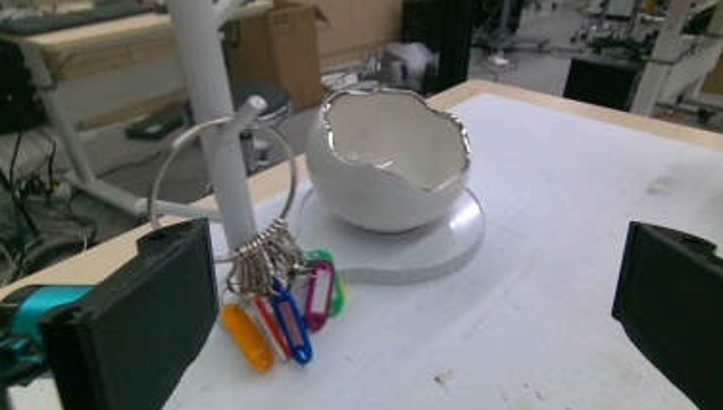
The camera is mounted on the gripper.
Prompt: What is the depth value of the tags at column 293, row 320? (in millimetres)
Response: Roughly 259 millimetres.

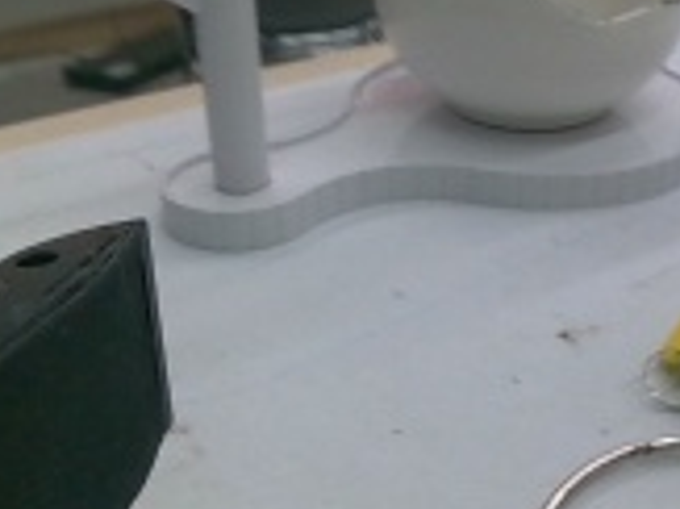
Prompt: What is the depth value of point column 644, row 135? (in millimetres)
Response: Roughly 374 millimetres.

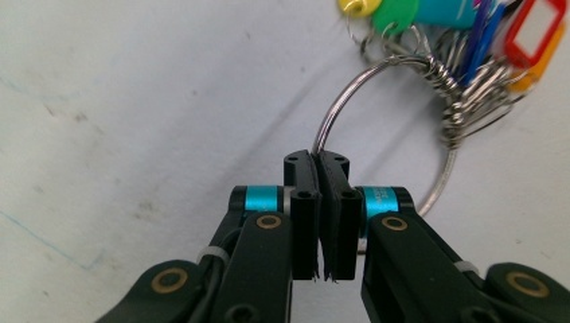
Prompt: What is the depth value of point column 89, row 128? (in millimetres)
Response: Roughly 142 millimetres.

